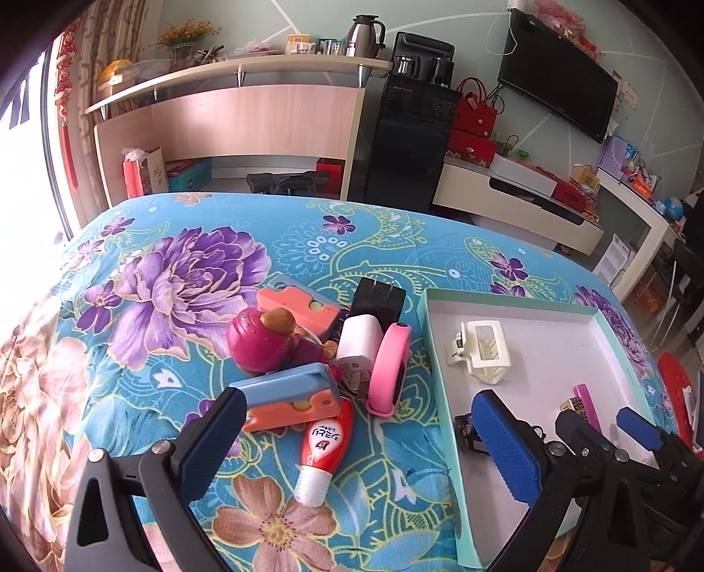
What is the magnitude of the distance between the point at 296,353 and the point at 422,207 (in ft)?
4.119

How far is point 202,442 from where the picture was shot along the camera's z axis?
0.068m

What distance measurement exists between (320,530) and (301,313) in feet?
0.530

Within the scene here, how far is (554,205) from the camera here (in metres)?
1.182

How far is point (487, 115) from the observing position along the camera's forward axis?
1.034m

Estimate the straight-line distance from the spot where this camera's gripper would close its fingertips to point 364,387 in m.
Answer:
0.051

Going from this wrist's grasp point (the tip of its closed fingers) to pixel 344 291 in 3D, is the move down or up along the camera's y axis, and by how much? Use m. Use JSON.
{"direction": "up", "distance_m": 0.053}

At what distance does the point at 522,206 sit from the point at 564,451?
5.057 ft

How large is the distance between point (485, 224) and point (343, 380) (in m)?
1.502

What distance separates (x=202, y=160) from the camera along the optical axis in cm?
125.4

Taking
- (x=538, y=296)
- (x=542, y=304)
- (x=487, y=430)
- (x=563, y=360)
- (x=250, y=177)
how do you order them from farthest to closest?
1. (x=250, y=177)
2. (x=538, y=296)
3. (x=542, y=304)
4. (x=563, y=360)
5. (x=487, y=430)

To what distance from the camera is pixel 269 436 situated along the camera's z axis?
0.160 m

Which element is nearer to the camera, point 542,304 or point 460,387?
point 460,387

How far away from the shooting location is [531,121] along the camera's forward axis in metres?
1.100

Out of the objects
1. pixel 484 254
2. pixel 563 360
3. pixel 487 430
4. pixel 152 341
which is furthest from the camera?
pixel 484 254

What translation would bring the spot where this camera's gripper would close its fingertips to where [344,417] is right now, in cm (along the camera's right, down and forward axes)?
(-0.8, 3.4, 3.3)

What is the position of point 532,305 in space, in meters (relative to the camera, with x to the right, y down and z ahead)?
(0.201, -0.006, 0.263)

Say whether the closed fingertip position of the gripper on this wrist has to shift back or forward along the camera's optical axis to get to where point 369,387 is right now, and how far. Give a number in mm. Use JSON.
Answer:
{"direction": "forward", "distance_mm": 38}

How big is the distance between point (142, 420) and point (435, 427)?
220 mm

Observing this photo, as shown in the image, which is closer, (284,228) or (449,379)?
(449,379)

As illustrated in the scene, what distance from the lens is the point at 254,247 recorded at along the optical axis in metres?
0.290

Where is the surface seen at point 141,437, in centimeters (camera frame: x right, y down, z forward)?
(-15.4, 9.0, 13.1)

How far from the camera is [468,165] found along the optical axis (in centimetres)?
116.3

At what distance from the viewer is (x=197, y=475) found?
0.061 meters

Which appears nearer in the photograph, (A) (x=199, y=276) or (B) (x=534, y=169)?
(A) (x=199, y=276)

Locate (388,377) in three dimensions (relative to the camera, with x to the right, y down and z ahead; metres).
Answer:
(0.020, 0.042, 0.165)

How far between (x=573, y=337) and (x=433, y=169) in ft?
3.546
